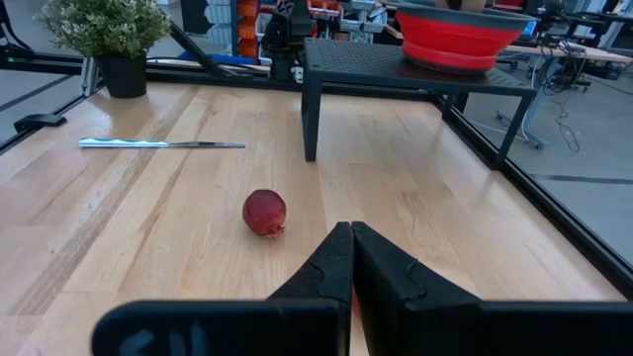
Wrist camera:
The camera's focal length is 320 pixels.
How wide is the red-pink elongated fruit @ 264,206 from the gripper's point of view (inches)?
1.8
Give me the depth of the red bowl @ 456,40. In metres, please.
0.419
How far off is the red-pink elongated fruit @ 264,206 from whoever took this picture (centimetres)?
32.9
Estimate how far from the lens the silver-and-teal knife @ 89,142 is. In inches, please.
17.7
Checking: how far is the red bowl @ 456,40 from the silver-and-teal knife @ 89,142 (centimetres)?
52.6
